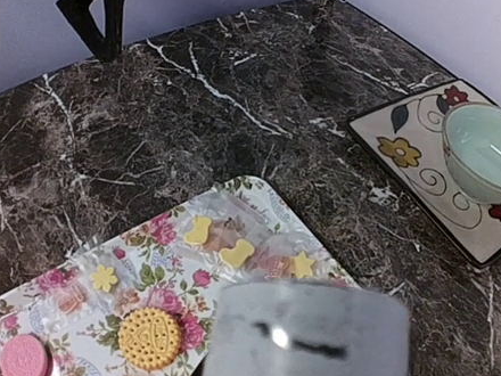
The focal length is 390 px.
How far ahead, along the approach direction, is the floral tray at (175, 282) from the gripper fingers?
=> about 15.9 centimetres
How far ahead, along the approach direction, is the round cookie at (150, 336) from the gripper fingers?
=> about 10.7 centimetres
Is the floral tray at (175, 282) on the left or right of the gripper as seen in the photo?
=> left
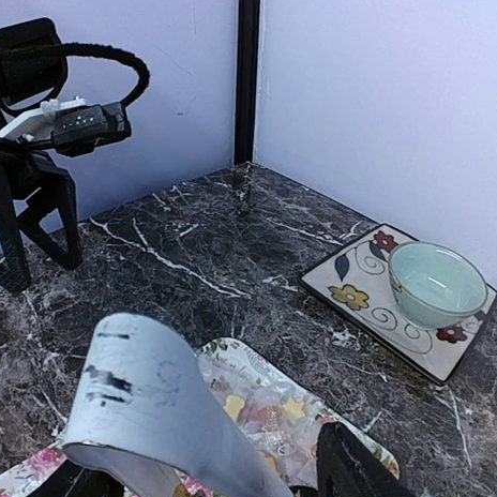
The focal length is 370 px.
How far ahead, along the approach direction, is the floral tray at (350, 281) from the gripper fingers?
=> about 31.3 centimetres
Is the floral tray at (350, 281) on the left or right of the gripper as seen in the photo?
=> right
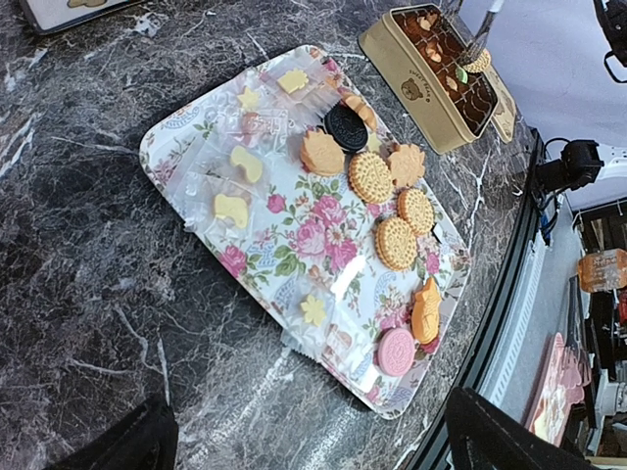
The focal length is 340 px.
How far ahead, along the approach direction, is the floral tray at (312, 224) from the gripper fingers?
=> about 17.7 centimetres
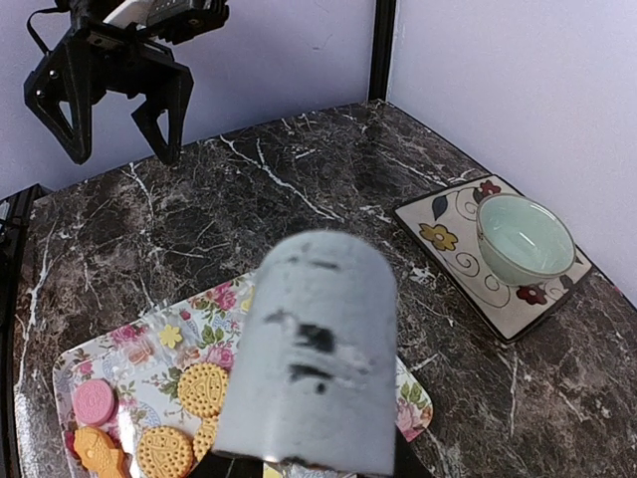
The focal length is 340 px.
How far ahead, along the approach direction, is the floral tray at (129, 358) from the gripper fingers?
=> about 13.8 centimetres
